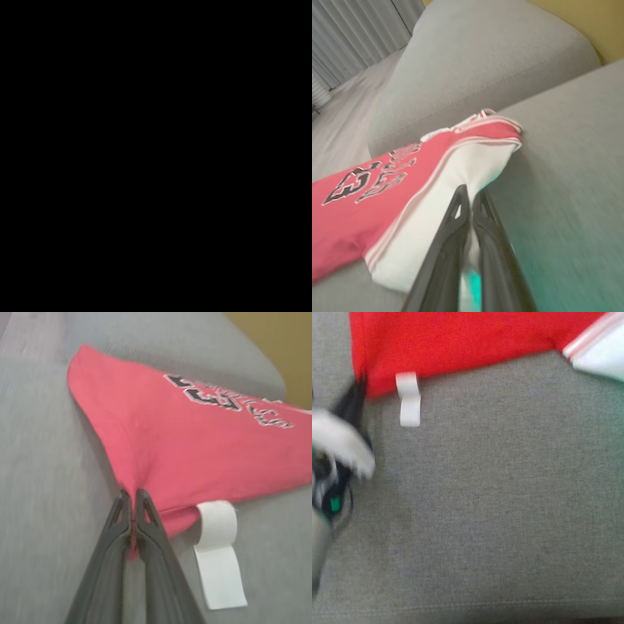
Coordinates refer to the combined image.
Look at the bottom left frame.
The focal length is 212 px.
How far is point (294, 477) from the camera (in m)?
0.192
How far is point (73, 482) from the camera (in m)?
0.135
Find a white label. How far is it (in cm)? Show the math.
Position in the image: (218, 554)
Opposite edges: (211, 502), (224, 608)
Apparent size = sqrt((224 - 211)^2 + (608 - 502)^2) = 107 px
Physical size: about 5.9 cm
Distance = focal length * physical size / apparent size = 212 * 5.9 / 107 = 11.7 cm
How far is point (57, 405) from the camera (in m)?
0.178
